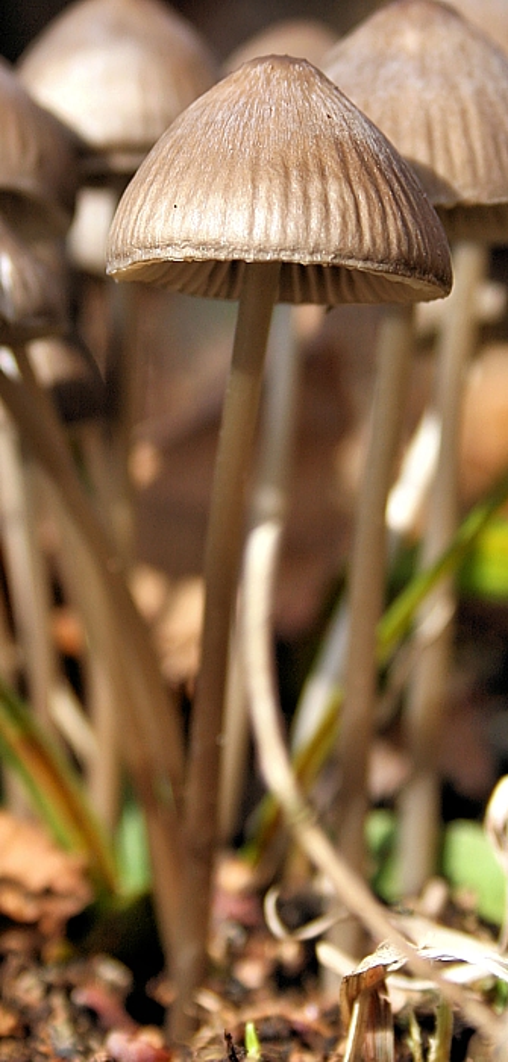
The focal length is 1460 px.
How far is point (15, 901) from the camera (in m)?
0.17
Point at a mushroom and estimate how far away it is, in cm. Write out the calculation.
Pixel: (260, 246)
Edges: (176, 1027), (297, 64)
Apparent span = √((297 − 176)² + (1027 − 64)²) = 971 px
Actual span ≈ 7.8 cm
Depth = focal length × actual span ÷ apparent span = 1460 × 7.8 ÷ 971 = 11.7 cm
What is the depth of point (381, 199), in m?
0.12
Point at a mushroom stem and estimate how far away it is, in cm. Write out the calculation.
Pixel: (220, 621)
Edges: (178, 1033), (257, 263)
Apparent span = √((257 − 178)² + (1033 − 263)²) = 774 px
Actual span ≈ 7.3 cm
Depth = focal length × actual span ÷ apparent span = 1460 × 7.3 ÷ 774 = 13.8 cm
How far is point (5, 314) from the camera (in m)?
0.14
